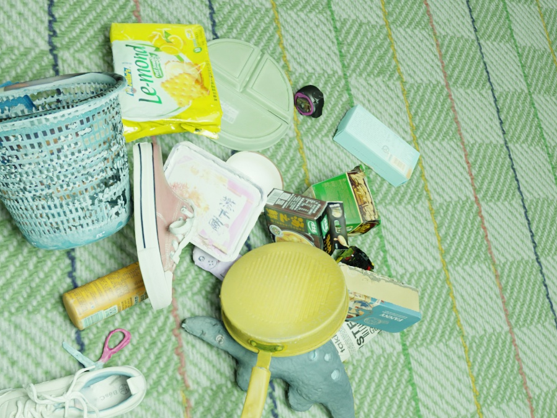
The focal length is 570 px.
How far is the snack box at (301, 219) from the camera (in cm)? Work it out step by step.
Endpoints: (264, 214), (346, 231)
Actual size ≈ 13.9 cm
Size in pixels = sqrt((346 - 264)^2 + (231 - 214)^2) = 84 px
Distance = focal length * actual size / size in pixels = 570 * 13.9 / 84 = 94.3 cm
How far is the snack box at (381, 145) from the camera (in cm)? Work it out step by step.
Endpoints: (341, 118), (412, 173)
Actual size ≈ 18.1 cm
Size in pixels = sqrt((412 - 341)^2 + (173 - 118)^2) = 90 px
Distance = focal length * actual size / size in pixels = 570 * 18.1 / 90 = 114.6 cm
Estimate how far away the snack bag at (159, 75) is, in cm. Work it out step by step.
Endpoints: (165, 23), (165, 134)
Actual size ≈ 18.0 cm
Size in pixels = 134 - 23 = 111 px
Distance = focal length * actual size / size in pixels = 570 * 18.0 / 111 = 92.4 cm
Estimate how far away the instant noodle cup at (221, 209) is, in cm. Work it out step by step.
Endpoints: (163, 168), (255, 222)
Actual size ≈ 17.0 cm
Size in pixels = sqrt((255 - 163)^2 + (222 - 168)^2) = 107 px
Distance = focal length * actual size / size in pixels = 570 * 17.0 / 107 = 90.6 cm
